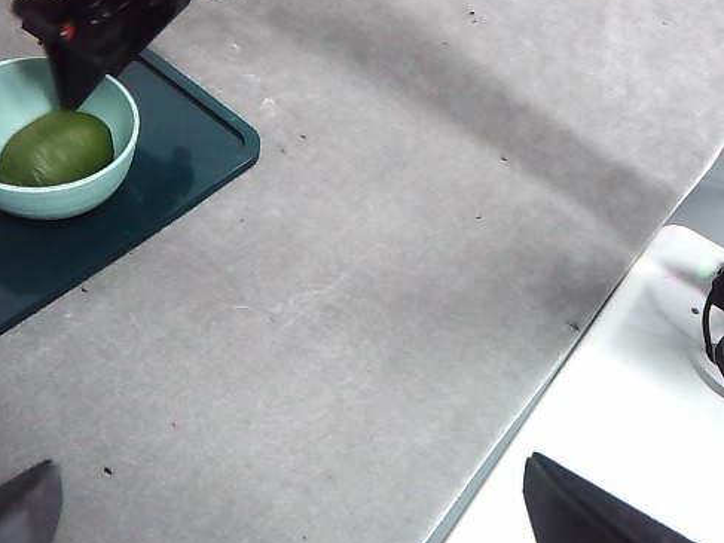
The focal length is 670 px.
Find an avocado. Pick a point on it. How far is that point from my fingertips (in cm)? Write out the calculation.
Where the fingertips would meet: at (300, 475), depth: about 12.3 cm
Avocado: at (57, 146), depth: about 42.5 cm
Forward = object depth - fingertip depth = 42.5 - 12.3 = 30.2 cm
Right of the fingertips: about -15.0 cm
Down from the fingertips: about -13.4 cm
Distance = sqrt(forward^2 + right^2 + down^2) = sqrt(30.2^2 + (-15.0)^2 + (-13.4)^2) = 36.3 cm
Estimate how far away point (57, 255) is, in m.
0.442
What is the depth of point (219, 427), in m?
0.395
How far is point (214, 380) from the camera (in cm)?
41.2
